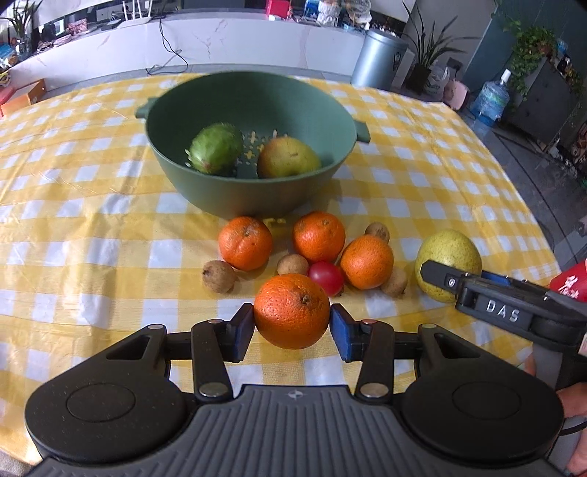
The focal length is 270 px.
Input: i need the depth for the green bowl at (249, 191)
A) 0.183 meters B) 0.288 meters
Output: A)
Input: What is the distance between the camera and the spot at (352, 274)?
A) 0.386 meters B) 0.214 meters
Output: B)
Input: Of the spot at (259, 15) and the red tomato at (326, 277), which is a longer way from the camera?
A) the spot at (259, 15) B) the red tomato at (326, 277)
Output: A)
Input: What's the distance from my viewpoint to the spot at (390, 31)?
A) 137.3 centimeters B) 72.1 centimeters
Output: A)
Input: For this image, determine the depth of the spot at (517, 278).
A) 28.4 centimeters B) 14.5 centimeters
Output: A)
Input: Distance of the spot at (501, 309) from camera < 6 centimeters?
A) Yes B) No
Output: B)
